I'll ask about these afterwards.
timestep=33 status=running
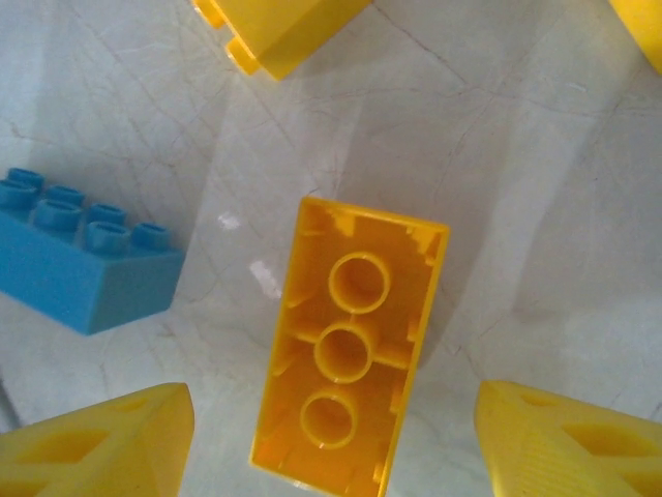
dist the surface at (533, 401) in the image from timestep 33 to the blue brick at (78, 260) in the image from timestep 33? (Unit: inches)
4.0

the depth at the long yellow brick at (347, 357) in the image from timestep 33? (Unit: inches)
3.8

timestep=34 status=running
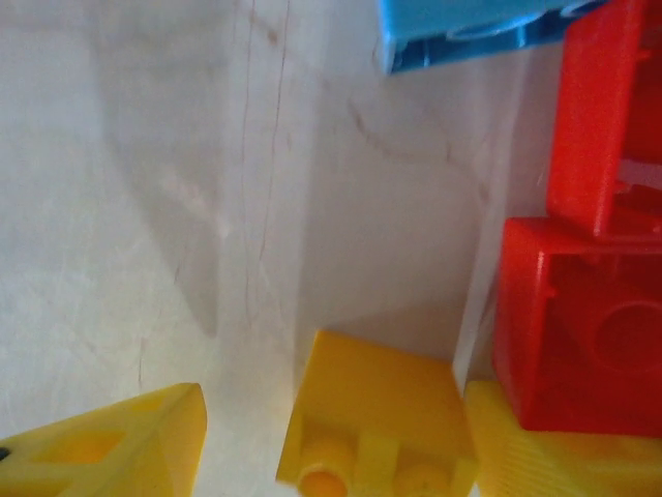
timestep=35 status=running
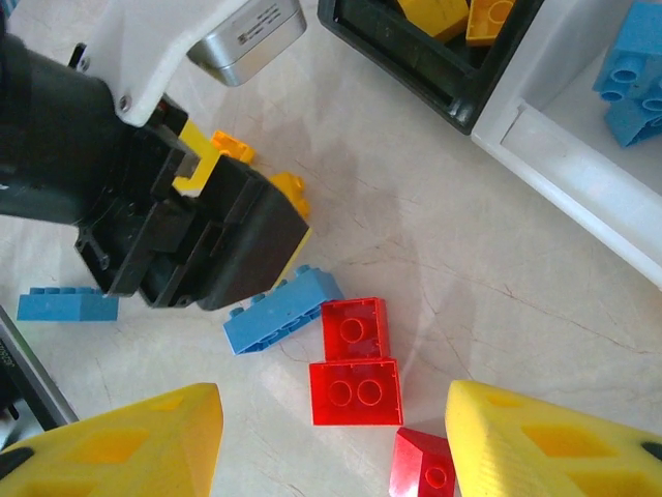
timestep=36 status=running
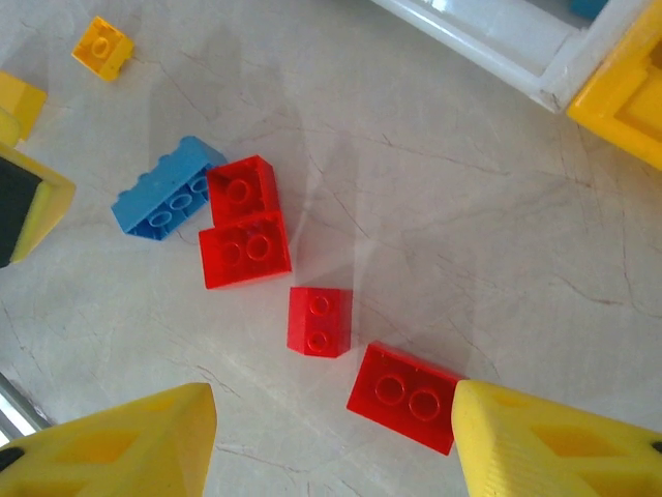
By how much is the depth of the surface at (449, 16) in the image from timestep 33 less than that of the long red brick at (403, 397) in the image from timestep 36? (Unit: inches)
3.2

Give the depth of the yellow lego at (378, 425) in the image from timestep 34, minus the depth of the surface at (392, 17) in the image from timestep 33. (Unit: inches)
-1.4

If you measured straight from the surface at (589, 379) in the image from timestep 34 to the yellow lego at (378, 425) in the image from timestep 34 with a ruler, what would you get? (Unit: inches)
1.4

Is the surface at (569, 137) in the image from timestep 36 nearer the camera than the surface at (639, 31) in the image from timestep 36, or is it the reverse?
surface at (639, 31) in the image from timestep 36

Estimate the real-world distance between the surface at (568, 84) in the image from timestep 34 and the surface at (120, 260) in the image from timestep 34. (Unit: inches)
3.8

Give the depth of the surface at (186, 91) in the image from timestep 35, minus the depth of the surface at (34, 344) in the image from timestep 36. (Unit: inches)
1.6

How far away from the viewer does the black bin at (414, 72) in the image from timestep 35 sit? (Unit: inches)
8.4

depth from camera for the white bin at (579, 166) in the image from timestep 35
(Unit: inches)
6.7

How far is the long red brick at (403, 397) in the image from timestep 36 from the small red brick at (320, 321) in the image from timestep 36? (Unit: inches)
2.0

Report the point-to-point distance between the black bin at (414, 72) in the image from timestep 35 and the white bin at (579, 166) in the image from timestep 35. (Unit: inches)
3.7

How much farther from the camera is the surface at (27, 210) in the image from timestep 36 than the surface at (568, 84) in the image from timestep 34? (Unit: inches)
2.9

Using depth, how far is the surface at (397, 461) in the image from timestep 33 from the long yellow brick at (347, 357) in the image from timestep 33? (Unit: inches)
1.5

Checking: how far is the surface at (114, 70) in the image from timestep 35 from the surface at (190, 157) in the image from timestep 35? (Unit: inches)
1.7

